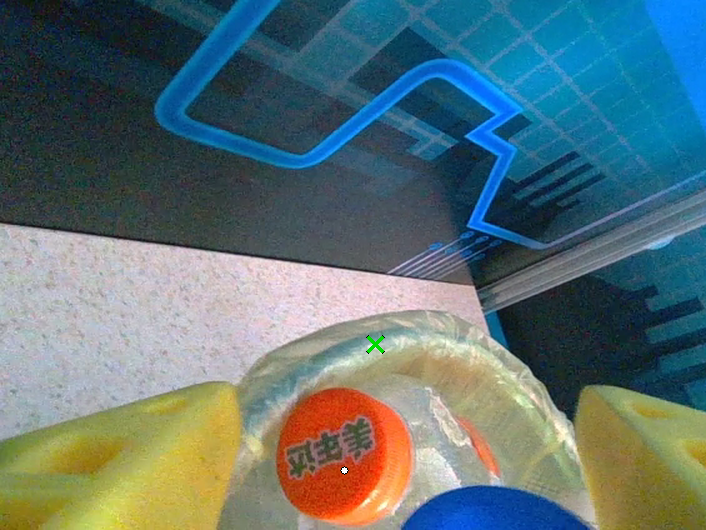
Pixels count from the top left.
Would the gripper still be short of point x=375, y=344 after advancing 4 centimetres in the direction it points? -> Yes
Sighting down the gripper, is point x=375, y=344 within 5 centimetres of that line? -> Yes
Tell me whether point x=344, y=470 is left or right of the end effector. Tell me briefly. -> Left, as far as I can tell.
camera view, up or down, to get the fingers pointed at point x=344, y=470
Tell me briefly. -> Go down to aim at point x=344, y=470.
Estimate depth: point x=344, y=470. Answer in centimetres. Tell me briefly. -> Close to 11.2 centimetres.
